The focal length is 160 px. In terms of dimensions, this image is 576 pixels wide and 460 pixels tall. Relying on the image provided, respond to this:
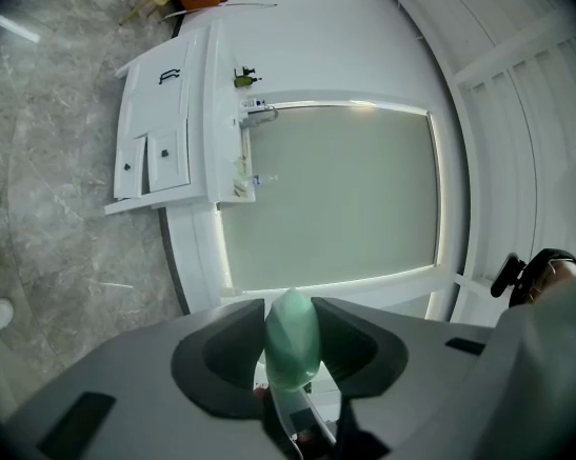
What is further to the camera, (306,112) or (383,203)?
(383,203)

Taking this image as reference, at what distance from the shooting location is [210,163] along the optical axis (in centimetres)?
52.3

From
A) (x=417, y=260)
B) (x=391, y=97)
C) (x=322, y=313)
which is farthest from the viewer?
(x=417, y=260)

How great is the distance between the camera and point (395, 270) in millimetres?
1362

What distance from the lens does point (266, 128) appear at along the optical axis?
115.1 centimetres

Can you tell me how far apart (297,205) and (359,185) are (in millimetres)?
549

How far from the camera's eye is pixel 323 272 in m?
1.358

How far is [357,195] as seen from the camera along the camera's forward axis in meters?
1.236

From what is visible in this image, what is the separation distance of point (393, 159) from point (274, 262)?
1394mm

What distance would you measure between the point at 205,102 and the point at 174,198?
1.359ft

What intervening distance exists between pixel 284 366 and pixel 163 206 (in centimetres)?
139.0

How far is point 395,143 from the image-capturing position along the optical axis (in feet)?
3.782

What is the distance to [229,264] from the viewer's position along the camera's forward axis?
134.7 centimetres

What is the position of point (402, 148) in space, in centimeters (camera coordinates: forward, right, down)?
(116.0, 105.1, -73.4)

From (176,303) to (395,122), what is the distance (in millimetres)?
2566

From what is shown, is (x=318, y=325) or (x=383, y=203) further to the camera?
(x=383, y=203)

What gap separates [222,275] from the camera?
126.4 cm

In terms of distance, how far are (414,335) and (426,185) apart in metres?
1.816

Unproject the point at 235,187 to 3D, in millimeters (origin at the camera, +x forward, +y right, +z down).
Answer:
(779, -271, -215)

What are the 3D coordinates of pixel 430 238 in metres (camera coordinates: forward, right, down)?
(1.311, 1.458, 0.103)

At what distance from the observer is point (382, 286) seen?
1.244m

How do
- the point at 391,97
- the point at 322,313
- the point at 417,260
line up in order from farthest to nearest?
the point at 417,260, the point at 391,97, the point at 322,313
